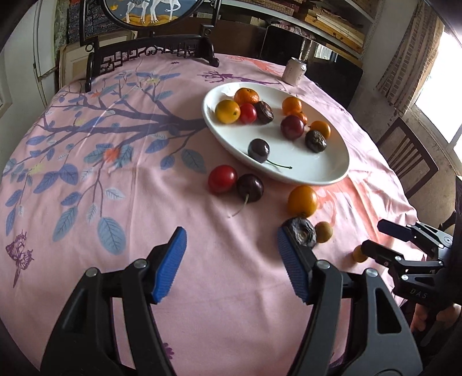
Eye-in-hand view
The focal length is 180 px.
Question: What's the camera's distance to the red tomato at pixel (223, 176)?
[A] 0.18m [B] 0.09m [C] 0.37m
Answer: [A] 0.18m

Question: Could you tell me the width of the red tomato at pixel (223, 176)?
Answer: 0.03m

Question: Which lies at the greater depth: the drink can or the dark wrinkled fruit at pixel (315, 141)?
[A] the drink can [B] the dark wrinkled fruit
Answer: [A] the drink can

